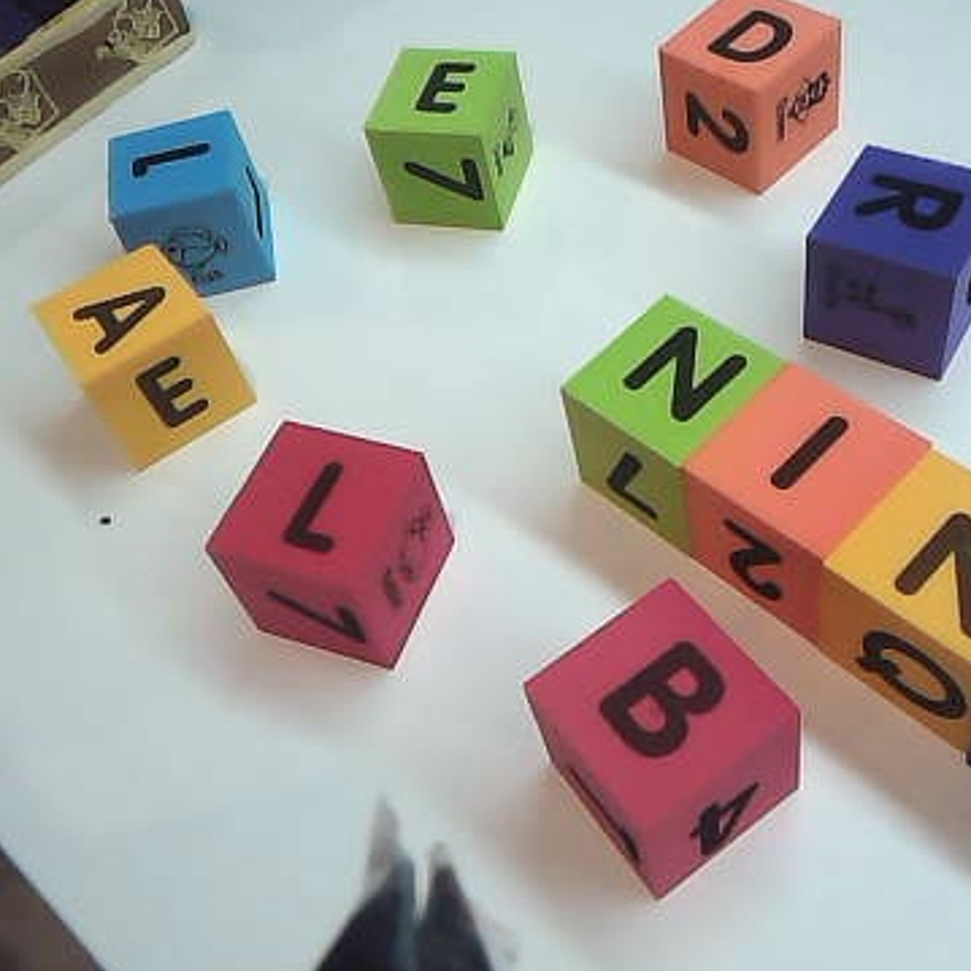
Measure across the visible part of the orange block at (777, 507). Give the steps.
Real size ≈ 6.7 cm
Endpoints: (732, 583), (846, 392)
Apparent size = √((846 - 732)² + (583 - 392)²) = 222 px
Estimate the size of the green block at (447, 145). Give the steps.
Real size ≈ 6.9 cm
Endpoints: (443, 223), (454, 50)
Apparent size = √((454 - 443)² + (223 - 50)²) = 173 px
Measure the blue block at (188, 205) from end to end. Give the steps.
Real size ≈ 6.8 cm
Endpoints: (169, 126), (211, 294)
Apparent size = √((211 - 169)² + (294 - 126)²) = 173 px
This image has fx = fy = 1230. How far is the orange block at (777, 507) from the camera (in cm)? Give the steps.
Distance from the camera = focal length × real size / apparent size = 1230 × 6.7 / 222 = 37.1 cm
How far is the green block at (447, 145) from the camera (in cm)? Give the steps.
Distance from the camera = focal length × real size / apparent size = 1230 × 6.9 / 173 = 49.1 cm
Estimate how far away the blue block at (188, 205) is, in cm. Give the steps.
Distance from the camera = focal length × real size / apparent size = 1230 × 6.8 / 173 = 48.3 cm
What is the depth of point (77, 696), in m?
0.40
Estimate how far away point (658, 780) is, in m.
0.30
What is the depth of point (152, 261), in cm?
44.9
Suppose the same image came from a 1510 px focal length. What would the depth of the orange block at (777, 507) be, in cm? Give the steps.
Distance from the camera = focal length × real size / apparent size = 1510 × 6.7 / 222 = 45.6 cm
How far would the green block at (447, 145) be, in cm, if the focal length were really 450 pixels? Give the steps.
Distance from the camera = focal length × real size / apparent size = 450 × 6.9 / 173 = 17.9 cm
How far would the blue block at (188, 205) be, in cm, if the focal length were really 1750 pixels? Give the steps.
Distance from the camera = focal length × real size / apparent size = 1750 × 6.8 / 173 = 68.8 cm
